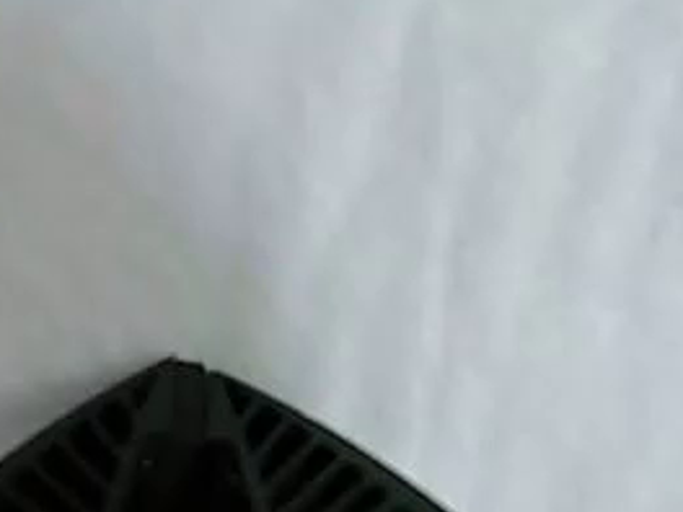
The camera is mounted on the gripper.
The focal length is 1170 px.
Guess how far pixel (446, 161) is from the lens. Roughly 15 cm.
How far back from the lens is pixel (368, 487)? Somewhere near 11 cm.
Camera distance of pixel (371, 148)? Somewhere near 15 cm.
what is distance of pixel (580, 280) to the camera That's 16 cm.
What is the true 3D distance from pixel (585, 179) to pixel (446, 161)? About 2 cm, straight-line.
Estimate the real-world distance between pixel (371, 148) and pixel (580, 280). I'd say 3 cm.
